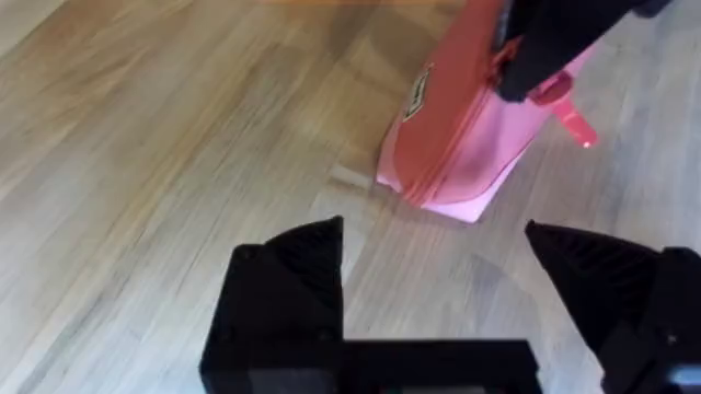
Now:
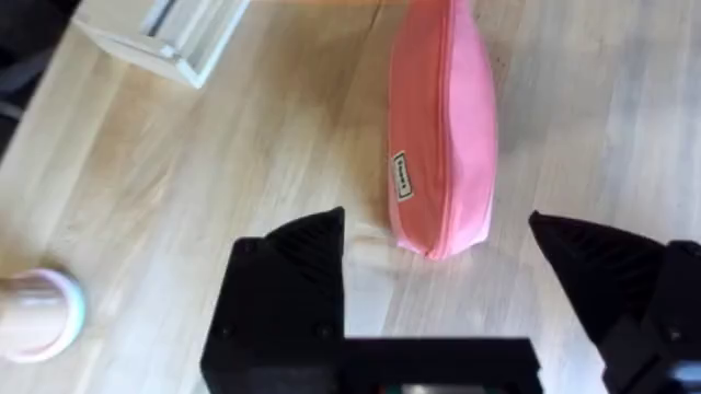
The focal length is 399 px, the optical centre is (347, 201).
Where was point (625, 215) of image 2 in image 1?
[630, 214]
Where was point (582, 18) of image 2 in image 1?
hidden
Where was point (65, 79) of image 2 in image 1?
out of view
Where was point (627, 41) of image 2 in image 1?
[642, 49]
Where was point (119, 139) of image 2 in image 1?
[66, 19]
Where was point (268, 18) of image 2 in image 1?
out of view
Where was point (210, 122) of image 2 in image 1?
[184, 25]
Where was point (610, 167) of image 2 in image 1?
[618, 164]
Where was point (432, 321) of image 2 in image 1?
[402, 293]
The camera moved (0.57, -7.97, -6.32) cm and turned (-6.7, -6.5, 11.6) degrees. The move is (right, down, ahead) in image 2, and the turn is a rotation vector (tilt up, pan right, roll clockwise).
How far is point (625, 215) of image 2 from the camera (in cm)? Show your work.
In image 1: (630, 214)
Lens distortion: small
With the camera's turn undone = (630, 214) rotated by (6.7, 6.5, -11.6) degrees = (700, 98)
Parallax in y = 98 - 215 = -117 px
Pixels from centre = 98 - 201 = -103 px
Depth = (focal length × move down - pixels from centre × move ahead) / parallax = (399 × (-7.97) - (-103) × (-6.32)) / (-117) = (-3180.03 - 650.96) / (-117) = -3830.99 / (-117) = 32.7 cm
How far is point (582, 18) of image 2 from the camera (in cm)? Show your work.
In image 1: hidden, so can't triangulate
Estimated depth ≈ 37.7 cm
